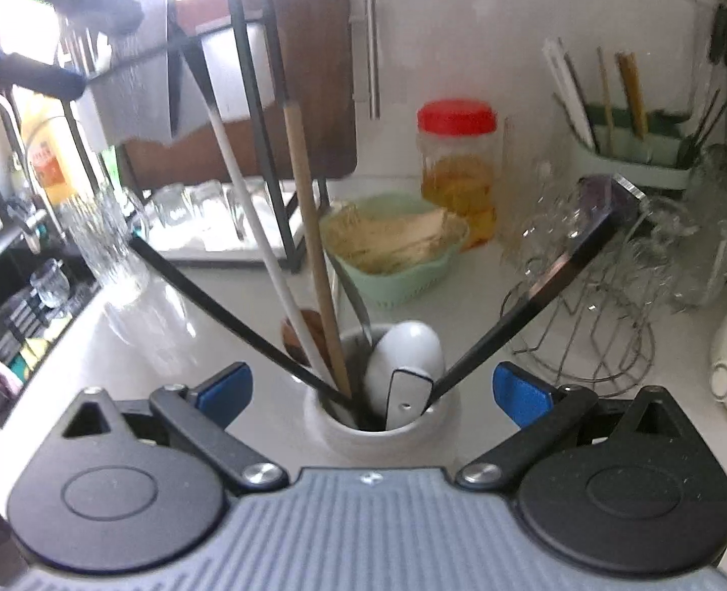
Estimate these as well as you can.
[request] What's the range from the camera to the surface at x=274, y=333? [meters] Format: JSON
[reply] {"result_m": 0.371}
[request] Is the surface at x=148, y=67 in front of the surface at x=363, y=147, as seen from the camera? Format: JSON
[reply] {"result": true}
[request] Of the surface at x=503, y=423 and the surface at x=368, y=221, which has the smaller depth? Format: JSON
[reply] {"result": "surface at x=503, y=423"}
